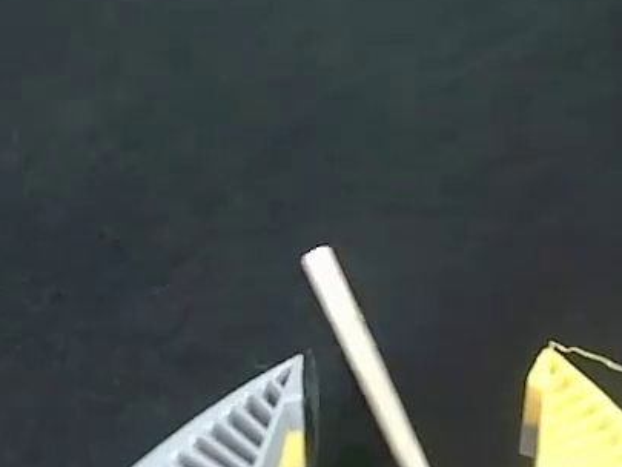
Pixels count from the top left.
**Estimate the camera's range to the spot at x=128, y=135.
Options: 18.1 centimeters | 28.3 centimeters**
18.1 centimeters

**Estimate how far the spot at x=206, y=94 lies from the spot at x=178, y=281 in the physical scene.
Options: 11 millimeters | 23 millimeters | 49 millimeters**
49 millimeters

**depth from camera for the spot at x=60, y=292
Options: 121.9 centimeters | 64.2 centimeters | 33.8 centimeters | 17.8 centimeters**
17.8 centimeters

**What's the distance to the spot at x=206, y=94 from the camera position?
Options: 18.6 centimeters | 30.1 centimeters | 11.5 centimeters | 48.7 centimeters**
18.6 centimeters

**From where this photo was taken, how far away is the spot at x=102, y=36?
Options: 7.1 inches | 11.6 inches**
7.1 inches

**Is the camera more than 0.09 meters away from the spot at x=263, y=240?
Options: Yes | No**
Yes

